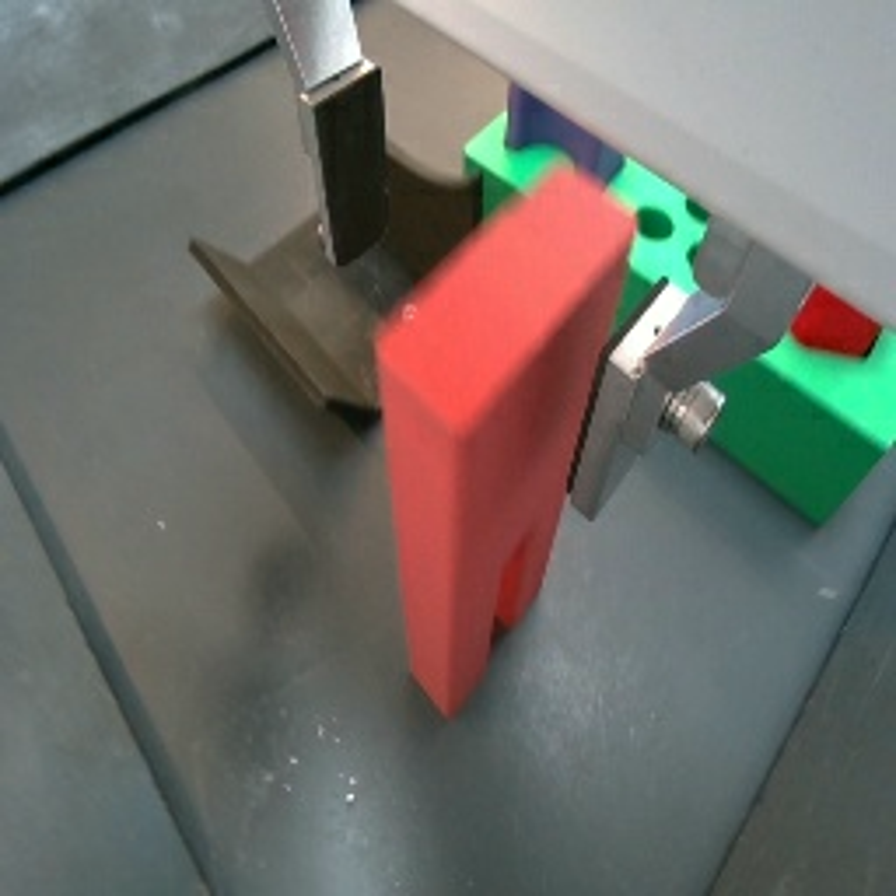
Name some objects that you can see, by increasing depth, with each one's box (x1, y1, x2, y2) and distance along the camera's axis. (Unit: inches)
- red block: [378, 172, 634, 714]; 4.1 in
- red block: [791, 287, 882, 357]; 9.1 in
- green block with holes: [466, 116, 896, 522]; 9.3 in

